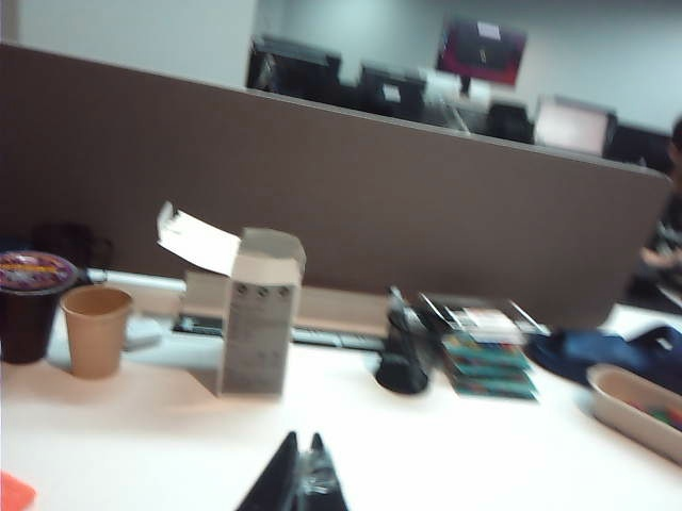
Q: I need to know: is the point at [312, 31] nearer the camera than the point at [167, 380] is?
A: no
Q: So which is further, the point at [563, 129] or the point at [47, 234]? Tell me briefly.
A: I'd go with the point at [563, 129].
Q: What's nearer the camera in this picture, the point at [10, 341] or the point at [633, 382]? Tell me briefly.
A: That would be the point at [10, 341].
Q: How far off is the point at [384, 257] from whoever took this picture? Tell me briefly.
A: It's roughly 32.7 in from the lens.
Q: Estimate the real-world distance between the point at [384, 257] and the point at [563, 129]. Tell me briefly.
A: Roughly 121.5 in in a straight line.
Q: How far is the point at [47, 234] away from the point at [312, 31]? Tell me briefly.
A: Estimated: 159.6 in.
